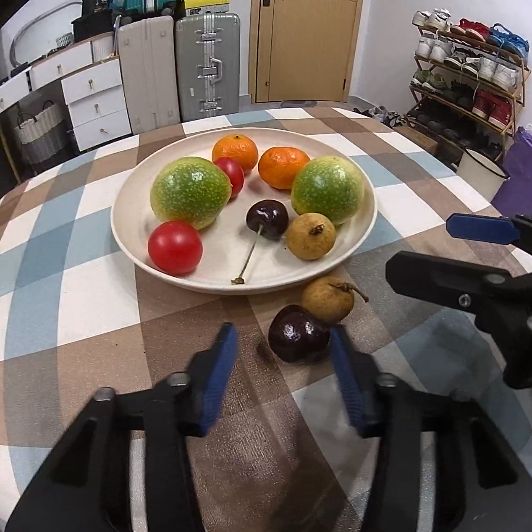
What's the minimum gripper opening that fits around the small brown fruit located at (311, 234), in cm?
2.9
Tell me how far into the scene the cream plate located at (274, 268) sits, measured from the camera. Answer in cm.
15.7
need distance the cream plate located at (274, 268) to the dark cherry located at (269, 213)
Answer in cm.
3.4
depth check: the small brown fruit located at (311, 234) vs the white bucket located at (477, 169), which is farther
white bucket
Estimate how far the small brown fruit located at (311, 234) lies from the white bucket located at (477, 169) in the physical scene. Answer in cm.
111.4
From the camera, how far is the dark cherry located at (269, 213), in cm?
15.7
